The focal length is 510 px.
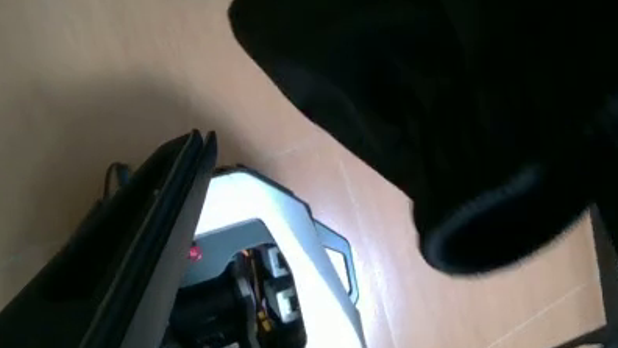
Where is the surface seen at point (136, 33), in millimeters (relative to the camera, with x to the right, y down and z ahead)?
(-354, -292, 1095)

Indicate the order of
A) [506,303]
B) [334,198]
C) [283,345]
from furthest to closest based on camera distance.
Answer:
[506,303] > [334,198] > [283,345]

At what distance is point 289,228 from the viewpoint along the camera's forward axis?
0.998 metres

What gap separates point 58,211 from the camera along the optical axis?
1089 mm

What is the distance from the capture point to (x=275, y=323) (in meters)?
1.067

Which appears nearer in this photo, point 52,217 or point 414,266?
point 52,217

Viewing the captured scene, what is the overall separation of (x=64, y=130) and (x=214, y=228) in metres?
0.388

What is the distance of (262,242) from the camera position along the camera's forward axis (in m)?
0.986

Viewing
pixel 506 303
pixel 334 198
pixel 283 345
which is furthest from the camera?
pixel 506 303

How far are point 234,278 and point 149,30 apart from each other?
1.787 feet

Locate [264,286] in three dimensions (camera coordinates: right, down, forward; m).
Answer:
(-0.089, 0.232, 1.080)

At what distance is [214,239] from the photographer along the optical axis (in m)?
0.956

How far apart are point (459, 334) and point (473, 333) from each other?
54 mm

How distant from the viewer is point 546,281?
63.31 inches

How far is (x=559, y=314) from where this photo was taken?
5.419 ft

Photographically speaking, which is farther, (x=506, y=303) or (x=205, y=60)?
(x=506, y=303)

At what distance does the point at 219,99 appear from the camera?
117.2cm

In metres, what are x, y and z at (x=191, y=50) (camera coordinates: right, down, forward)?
(-0.253, -0.269, 1.138)

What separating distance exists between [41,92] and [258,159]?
0.455m

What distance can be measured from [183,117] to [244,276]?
14.68 inches

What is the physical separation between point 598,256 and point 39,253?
1.673 metres

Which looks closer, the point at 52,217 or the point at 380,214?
the point at 52,217

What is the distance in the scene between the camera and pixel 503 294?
1.542m
